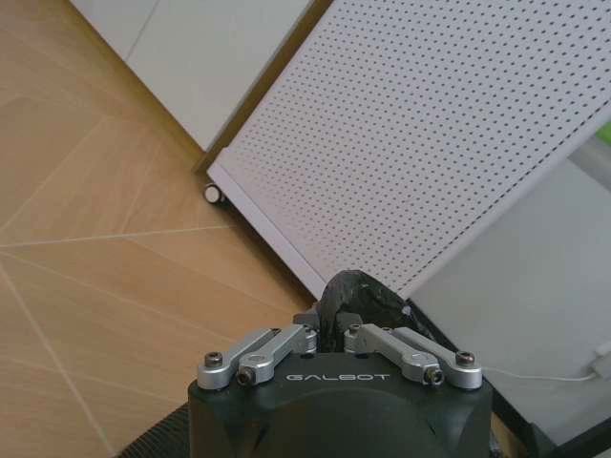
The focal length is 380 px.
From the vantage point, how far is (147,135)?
1005 millimetres

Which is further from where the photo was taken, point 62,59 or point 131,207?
point 62,59

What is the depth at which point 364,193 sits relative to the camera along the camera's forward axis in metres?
0.79

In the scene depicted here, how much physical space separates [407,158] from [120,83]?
0.91 metres

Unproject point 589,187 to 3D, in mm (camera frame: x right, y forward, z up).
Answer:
(796, 1055, 137)

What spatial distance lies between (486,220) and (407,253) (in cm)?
16.0

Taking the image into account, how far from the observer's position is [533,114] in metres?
0.65

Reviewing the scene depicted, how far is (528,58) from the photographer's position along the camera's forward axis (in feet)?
2.13

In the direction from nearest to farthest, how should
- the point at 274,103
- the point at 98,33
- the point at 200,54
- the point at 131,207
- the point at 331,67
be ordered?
the point at 131,207 → the point at 331,67 → the point at 274,103 → the point at 200,54 → the point at 98,33

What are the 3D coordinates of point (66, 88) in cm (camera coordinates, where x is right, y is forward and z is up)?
(-58.9, 90.7, 36.1)

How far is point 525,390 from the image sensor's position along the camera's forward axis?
1163mm

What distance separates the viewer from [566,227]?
1.08 metres

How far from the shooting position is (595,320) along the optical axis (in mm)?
1074

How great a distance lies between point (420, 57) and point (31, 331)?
76.3 cm

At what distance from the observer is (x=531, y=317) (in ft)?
3.75

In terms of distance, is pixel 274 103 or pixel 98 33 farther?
pixel 98 33

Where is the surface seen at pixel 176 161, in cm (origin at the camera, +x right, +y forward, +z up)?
(-35.5, 101.0, 20.0)

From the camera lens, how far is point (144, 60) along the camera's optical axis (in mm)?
1045

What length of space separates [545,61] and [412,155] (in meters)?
0.27

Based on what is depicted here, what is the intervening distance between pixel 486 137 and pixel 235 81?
0.60 m

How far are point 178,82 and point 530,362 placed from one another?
131.6cm

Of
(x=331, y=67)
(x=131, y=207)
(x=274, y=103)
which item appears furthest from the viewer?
(x=274, y=103)

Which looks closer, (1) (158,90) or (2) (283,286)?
(2) (283,286)
